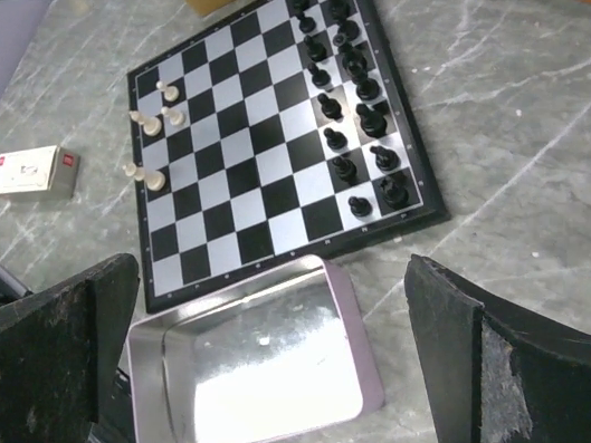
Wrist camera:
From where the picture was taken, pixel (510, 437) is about 79 mm away.
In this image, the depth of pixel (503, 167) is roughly 358 mm.
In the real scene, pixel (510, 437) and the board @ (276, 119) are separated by 384 mm, point to point.
